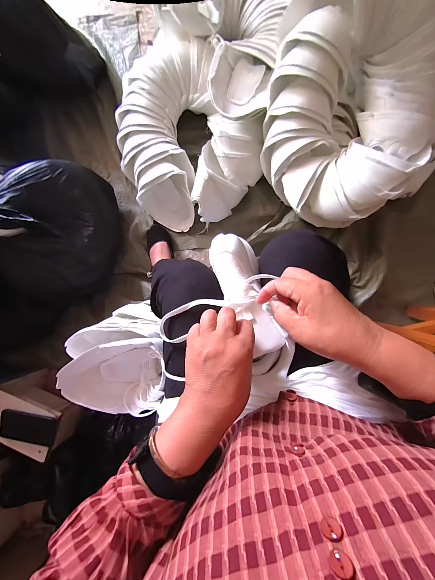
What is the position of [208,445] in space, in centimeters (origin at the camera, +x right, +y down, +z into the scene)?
(-0.9, 16.5, 25.3)

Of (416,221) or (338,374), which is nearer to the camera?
(338,374)

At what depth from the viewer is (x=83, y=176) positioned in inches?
28.61

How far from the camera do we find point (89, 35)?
3.014ft

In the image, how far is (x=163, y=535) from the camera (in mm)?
232

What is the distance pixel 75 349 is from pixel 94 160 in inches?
29.45

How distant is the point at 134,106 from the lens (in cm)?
72.5

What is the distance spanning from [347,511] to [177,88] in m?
0.971

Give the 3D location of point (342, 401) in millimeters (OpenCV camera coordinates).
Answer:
(162, 144, 309)

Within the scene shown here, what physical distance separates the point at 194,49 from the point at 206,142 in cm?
23.8

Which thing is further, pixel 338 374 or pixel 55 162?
pixel 55 162

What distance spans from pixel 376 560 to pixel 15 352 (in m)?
0.969

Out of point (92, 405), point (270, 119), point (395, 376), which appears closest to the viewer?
point (395, 376)

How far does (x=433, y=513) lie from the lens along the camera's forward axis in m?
0.149

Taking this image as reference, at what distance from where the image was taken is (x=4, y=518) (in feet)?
2.731

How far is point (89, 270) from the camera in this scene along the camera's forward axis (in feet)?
2.390

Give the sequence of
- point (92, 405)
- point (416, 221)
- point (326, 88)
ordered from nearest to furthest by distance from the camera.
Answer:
1. point (92, 405)
2. point (326, 88)
3. point (416, 221)

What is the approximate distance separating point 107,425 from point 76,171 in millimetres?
790

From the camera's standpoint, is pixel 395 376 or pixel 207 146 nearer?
pixel 395 376

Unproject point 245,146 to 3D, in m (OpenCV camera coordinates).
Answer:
(0.084, -0.426, 0.708)

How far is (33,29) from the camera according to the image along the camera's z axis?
743mm

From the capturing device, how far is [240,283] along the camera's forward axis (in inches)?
13.90

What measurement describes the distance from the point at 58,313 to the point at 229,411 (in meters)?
0.805
